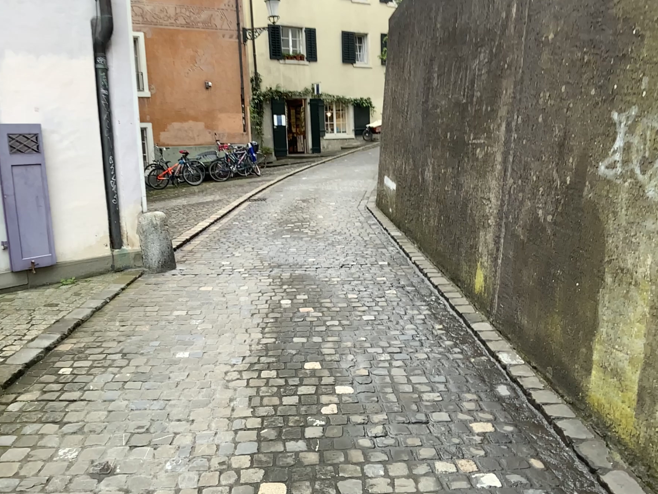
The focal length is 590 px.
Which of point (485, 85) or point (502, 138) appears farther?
point (485, 85)

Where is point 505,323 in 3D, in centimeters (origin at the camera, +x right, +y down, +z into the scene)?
(108, 47, 364)

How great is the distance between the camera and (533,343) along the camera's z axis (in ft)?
10.6

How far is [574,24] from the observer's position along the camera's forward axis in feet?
9.58

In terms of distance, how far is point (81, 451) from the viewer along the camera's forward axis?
8.28 ft

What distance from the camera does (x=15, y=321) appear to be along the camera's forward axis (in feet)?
13.0

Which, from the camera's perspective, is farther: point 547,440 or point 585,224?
point 585,224

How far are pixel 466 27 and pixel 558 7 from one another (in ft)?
5.25

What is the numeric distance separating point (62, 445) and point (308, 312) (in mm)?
1982

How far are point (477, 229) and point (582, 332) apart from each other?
1.60 m

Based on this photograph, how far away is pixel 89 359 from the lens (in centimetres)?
343

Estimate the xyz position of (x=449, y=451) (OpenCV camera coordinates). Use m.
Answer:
(0.51, 0.86, 2.52)

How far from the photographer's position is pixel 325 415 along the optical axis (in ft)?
9.27

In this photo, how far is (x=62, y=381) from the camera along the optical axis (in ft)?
10.3

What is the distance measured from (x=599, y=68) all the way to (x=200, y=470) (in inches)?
96.6

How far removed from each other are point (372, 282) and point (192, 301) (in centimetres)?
147

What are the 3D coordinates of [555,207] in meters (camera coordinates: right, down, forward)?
(1.16, -0.20, 3.06)

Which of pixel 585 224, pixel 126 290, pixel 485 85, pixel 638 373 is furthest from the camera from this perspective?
pixel 126 290

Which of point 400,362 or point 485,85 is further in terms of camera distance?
point 485,85

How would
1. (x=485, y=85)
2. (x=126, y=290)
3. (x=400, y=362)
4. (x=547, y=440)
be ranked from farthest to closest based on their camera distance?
(x=126, y=290) > (x=485, y=85) > (x=400, y=362) > (x=547, y=440)

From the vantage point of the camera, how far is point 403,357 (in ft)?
11.4

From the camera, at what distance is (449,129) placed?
196 inches

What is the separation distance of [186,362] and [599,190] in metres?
2.35
